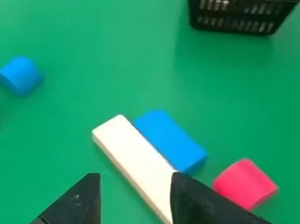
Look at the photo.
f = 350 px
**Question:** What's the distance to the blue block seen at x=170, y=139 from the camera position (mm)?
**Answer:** About 273mm from the camera.

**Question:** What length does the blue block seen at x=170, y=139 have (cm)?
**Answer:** 6.2cm end to end.

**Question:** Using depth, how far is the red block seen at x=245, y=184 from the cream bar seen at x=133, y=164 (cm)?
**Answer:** Somewhere around 8.0cm.

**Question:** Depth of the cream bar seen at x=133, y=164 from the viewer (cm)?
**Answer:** It's about 26.0cm away.

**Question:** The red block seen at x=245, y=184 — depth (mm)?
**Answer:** It's 241mm away.

